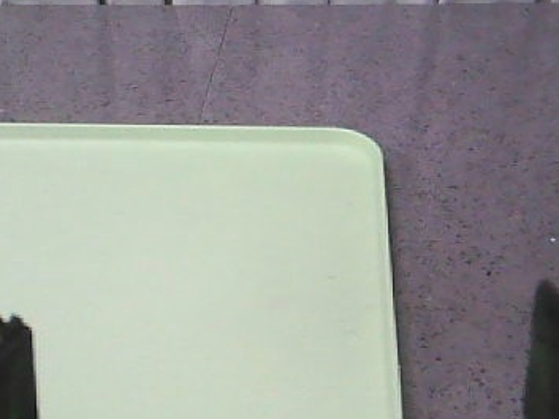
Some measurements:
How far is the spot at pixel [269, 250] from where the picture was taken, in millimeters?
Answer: About 452 mm.
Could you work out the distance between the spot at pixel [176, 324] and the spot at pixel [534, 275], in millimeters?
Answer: About 197 mm.
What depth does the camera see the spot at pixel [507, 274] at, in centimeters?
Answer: About 43.8 cm.
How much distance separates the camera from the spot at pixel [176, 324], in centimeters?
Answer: About 40.8 cm.
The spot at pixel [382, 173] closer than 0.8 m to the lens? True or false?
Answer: True.
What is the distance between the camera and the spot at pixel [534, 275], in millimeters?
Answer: About 437 mm.
